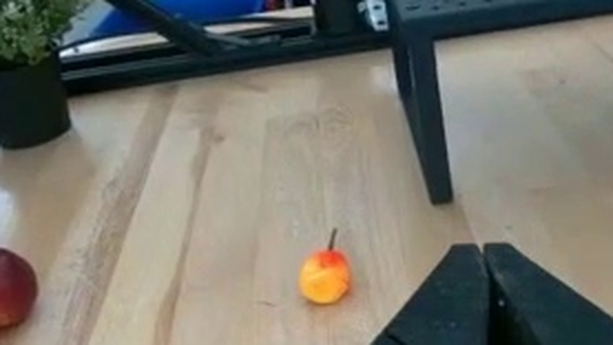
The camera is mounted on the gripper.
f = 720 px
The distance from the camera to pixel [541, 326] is 7 centimetres.
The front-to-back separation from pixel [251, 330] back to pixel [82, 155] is 24 centimetres.
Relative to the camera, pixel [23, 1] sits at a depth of 60 centimetres.
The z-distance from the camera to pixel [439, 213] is 48 centimetres.
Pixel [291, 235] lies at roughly 49 centimetres from the camera.
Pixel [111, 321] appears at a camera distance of 45 centimetres.
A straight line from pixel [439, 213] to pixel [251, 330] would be 15 centimetres long.
